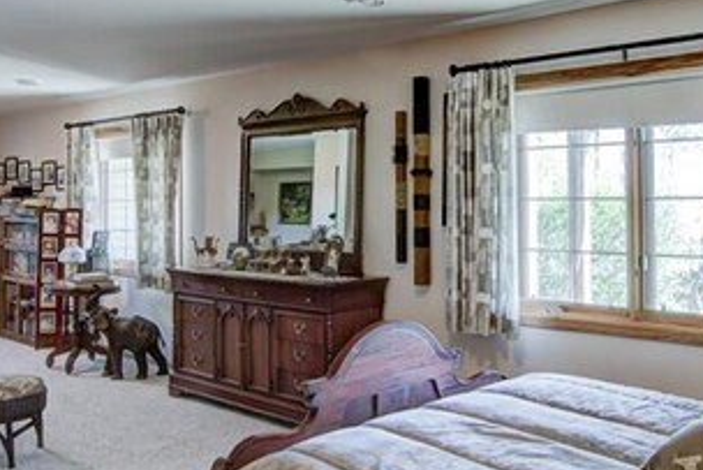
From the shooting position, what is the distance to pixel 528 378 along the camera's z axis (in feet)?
9.99

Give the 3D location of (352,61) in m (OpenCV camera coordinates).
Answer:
(0.02, -1.18, 5.17)

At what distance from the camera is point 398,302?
4.89 meters

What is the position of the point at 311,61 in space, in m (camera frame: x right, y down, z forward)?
(-0.28, -1.24, 5.44)

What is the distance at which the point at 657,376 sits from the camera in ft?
12.3

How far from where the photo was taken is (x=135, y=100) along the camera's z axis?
7.06 m

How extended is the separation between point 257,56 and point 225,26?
0.88 m

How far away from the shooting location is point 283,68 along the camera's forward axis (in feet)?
18.6

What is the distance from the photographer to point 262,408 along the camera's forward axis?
5004 mm

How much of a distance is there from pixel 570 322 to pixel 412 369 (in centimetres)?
104

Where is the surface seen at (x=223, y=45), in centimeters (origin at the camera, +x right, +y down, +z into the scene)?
(-83, -125, 505)

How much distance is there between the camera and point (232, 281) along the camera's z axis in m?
5.25

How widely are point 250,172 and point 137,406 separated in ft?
6.07

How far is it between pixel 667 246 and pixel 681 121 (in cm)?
63

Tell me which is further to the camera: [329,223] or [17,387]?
[329,223]

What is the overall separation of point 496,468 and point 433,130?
2.88m

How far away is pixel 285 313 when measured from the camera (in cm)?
490

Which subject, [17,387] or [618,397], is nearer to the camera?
[618,397]

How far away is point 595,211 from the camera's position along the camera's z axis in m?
4.03

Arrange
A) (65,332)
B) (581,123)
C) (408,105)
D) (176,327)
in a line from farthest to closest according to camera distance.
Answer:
(65,332) → (176,327) → (408,105) → (581,123)

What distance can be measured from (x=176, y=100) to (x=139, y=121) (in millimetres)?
391

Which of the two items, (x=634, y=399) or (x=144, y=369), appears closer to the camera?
(x=634, y=399)

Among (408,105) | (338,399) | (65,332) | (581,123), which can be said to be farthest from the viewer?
(65,332)
